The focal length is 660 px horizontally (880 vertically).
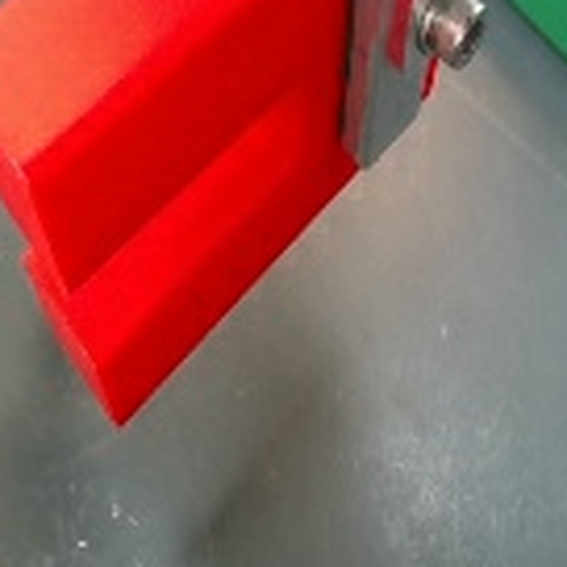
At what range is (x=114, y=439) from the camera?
233 mm

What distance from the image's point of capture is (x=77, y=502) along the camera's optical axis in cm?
22.5

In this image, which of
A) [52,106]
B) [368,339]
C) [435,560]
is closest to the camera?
[52,106]

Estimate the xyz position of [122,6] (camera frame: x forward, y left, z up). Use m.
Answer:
(0.099, 0.025, 0.032)

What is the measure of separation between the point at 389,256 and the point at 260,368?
62 millimetres

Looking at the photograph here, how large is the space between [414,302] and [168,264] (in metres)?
0.141

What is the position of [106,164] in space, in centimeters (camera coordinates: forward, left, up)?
(9.7, 2.7, 1.3)

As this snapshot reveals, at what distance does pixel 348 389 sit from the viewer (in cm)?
23.8

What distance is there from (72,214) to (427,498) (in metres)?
0.161

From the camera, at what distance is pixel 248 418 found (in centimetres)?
23.5

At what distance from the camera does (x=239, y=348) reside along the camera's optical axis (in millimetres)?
245

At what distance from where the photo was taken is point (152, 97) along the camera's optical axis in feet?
0.319

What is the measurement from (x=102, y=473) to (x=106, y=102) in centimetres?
15.6

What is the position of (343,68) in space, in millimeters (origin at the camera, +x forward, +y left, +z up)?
(134, -13, 34)

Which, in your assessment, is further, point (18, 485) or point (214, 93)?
point (18, 485)

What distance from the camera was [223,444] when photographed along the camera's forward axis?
0.232 meters

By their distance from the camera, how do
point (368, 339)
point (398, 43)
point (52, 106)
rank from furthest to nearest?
1. point (368, 339)
2. point (398, 43)
3. point (52, 106)

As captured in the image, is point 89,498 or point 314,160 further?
point 89,498

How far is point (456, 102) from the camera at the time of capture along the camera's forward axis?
28.8 cm

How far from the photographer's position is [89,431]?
0.768 feet

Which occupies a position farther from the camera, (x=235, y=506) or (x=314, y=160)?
(x=235, y=506)

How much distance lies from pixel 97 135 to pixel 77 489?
156 mm

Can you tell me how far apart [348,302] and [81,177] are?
0.167 m
